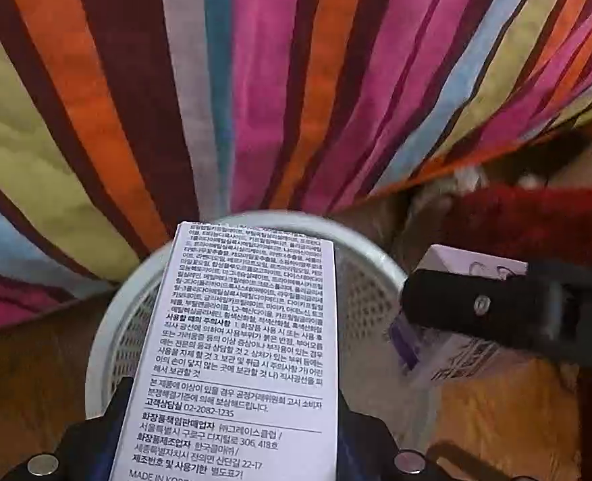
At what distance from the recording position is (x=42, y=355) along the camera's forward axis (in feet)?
1.346

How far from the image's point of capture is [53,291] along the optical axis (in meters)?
0.258

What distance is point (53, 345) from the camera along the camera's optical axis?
417 millimetres

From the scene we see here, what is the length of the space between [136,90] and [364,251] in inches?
7.89

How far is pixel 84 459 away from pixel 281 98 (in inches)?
5.97

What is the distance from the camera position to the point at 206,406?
7.9 centimetres

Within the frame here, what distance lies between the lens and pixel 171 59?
12.4cm

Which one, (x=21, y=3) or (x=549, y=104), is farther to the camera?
(x=549, y=104)

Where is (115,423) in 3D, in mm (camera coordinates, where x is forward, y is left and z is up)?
(80, 40, -41)

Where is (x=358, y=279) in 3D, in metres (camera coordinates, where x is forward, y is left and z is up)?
(0.314, -0.048, -0.029)

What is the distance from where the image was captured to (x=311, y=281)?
0.340ft

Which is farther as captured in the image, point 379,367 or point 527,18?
point 379,367

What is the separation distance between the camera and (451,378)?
0.147 metres

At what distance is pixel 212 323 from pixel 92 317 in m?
0.417

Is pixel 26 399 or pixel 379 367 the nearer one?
pixel 379 367

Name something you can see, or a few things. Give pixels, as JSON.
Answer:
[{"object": "white mesh wastebasket", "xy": [381, 281]}]

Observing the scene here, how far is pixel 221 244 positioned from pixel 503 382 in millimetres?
622

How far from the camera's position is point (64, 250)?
7.54 inches
